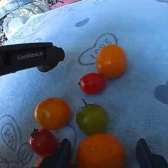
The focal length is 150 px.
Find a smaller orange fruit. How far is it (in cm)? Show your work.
Location: (52, 112)
Opposite edges: (44, 99), (61, 127)
Size in the image = sqrt((61 - 44)**2 + (127 - 99)**2) = 33 px
Actual size ~ 3.2 cm
Depth = focal length * actual size / size in the image = 150 * 3.2 / 33 = 14.5 cm
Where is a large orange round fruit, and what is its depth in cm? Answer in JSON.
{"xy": [100, 156], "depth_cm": 10.2}
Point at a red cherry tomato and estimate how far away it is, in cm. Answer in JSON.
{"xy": [43, 141], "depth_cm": 13.2}
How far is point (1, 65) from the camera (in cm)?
7.9
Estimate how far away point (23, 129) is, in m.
0.18
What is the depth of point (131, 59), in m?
0.19
